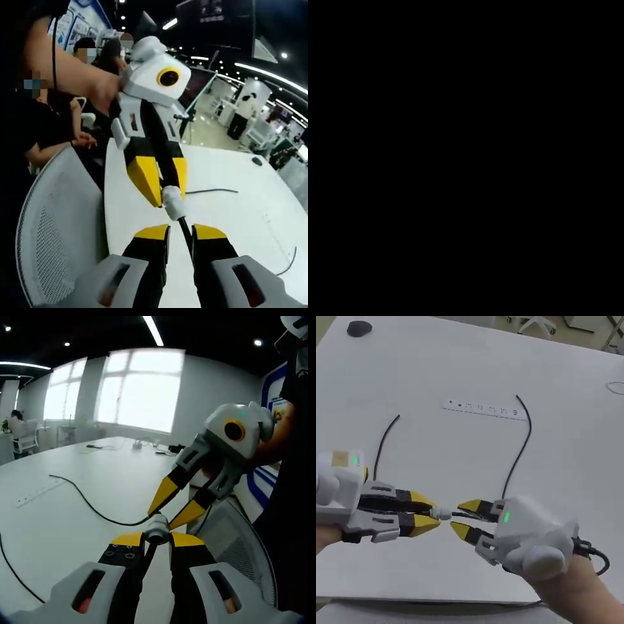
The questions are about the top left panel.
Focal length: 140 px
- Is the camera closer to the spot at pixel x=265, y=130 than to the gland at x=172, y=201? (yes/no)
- No
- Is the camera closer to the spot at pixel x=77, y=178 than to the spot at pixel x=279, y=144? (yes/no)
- Yes
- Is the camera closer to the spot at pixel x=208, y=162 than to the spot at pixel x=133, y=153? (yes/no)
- No
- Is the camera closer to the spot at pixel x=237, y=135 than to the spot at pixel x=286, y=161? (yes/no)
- No
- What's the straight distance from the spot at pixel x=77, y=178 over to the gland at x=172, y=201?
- 24.3 cm
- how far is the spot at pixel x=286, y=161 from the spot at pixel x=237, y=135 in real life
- 182.2 cm
